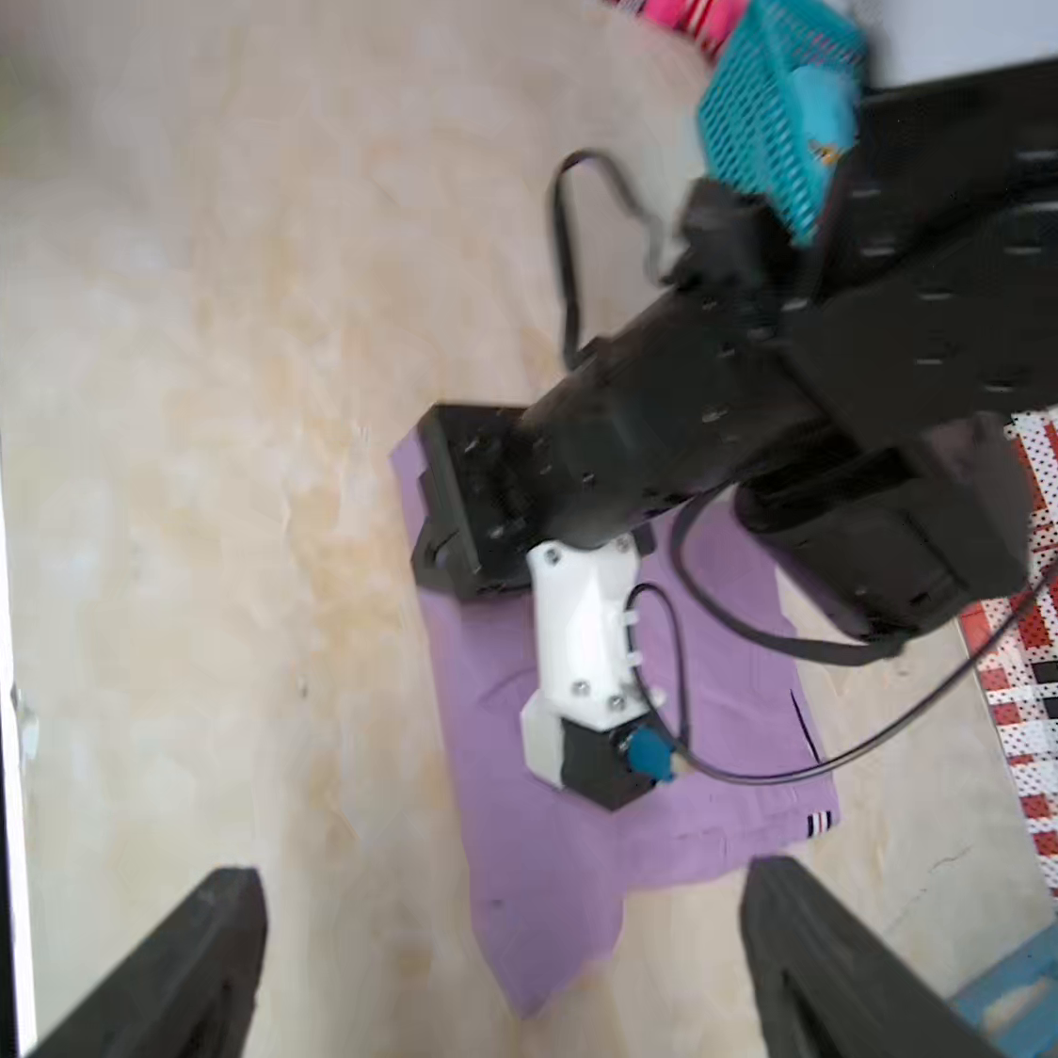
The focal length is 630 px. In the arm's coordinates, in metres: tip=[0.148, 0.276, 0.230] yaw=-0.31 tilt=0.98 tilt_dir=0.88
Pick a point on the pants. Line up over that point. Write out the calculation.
Pants: pixel (497, 827)
Spot straight below the gripper: (249, 875)
Error right in the picture ~ 0.122 m
Error up in the picture ~ 0.020 m
Picture right, in the arm's axes = (cos(yaw), sin(yaw)) = (cos(-0.31), sin(-0.31)) = (0.952, -0.305)
Picture up, in the arm's axes = (-sin(yaw), cos(yaw)) = (0.305, 0.952)
Move = error right * picture right + error up * picture up = 0.122 * (0.952, -0.305) + 0.020 * (0.305, 0.952) = (0.122, -0.018) m
Goal = tip + move = (0.148, 0.276) + (0.122, -0.018) = (0.270, 0.258) m
Length of the move = sqrt(0.122**2 + (-0.018)**2) = 0.123 m
Lined up to begin with (within 0.02 m)? 0.123 >= 0.02, so no
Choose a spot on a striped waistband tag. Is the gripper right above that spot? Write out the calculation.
Striped waistband tag: pixel (822, 823)
Spot straight below the gripper: (249, 875)
Error right in the picture ~ 0.383 m
Error up in the picture ~ 0.030 m
Picture right, in the arm's axes = (cos(yaw), sin(yaw)) = (cos(-0.31), sin(-0.31)) = (0.952, -0.305)
Picture up, in the arm's axes = (-sin(yaw), cos(yaw)) = (0.305, 0.952)
Move = error right * picture right + error up * picture up = 0.383 * (0.952, -0.305) + 0.030 * (0.305, 0.952) = (0.374, -0.088) m
Goal = tip + move = (0.148, 0.276) + (0.374, -0.088) = (0.522, 0.188) m
Length of the move = sqrt(0.374**2 + (-0.088)**2) = 0.384 m
Lined up (within 0.02 m)? 0.384 >= 0.02, so no
